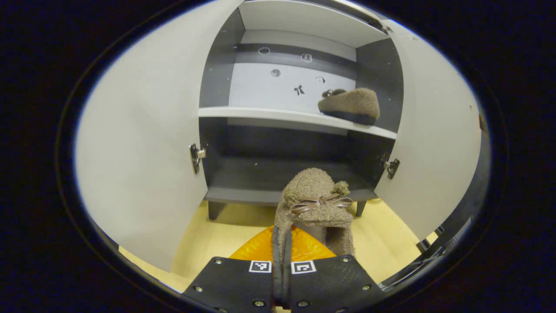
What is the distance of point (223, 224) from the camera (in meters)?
0.265

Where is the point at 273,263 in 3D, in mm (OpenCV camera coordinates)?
(-3, 81, 68)

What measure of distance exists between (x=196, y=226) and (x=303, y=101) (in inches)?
19.69

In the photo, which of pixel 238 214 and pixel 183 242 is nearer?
pixel 183 242

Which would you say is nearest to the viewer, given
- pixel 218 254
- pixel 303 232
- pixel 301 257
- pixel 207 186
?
pixel 301 257

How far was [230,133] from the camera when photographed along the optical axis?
410 millimetres

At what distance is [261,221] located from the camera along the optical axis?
288 millimetres

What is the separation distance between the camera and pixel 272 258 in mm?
73

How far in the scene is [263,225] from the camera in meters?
0.278

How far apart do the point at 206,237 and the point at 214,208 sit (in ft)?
0.291

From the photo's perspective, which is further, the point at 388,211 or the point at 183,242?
the point at 388,211

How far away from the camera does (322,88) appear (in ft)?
1.285

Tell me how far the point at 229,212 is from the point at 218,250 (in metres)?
0.120

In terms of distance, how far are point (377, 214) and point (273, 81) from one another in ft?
1.807

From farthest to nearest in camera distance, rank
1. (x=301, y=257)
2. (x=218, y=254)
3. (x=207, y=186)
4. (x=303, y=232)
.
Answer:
1. (x=207, y=186)
2. (x=218, y=254)
3. (x=303, y=232)
4. (x=301, y=257)

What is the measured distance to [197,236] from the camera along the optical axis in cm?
21.5

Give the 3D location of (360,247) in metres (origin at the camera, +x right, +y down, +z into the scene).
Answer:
(0.180, 0.220, 0.201)

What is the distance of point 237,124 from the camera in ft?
1.317

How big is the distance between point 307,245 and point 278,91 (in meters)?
0.440

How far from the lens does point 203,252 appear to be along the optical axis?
0.180 metres

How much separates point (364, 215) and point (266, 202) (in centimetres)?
27.4

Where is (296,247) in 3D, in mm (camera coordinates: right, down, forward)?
(14, 80, 89)

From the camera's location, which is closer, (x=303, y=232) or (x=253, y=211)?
(x=303, y=232)
